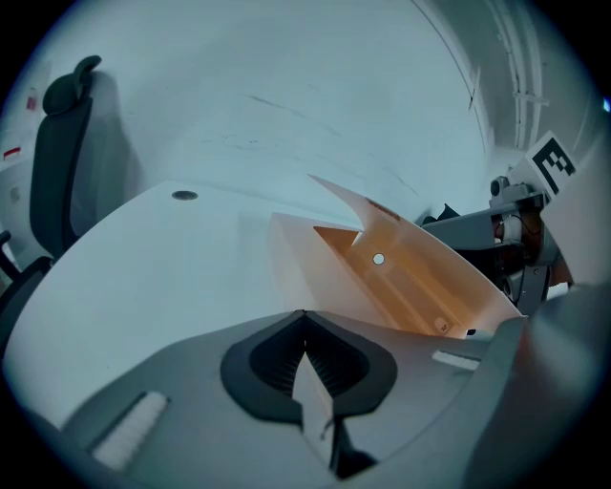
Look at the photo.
By my estimate, pixel (171, 256) is 15.9 cm from the camera.
Pixel (295, 177) has a depth from the camera of 49.7 cm.
Going straight from pixel (177, 224) to pixel (171, 256) covers 8.8 cm.
The depth at pixel (175, 180) is 35.2 cm.
Measured from the camera, pixel (177, 224) is 21.3 cm away.
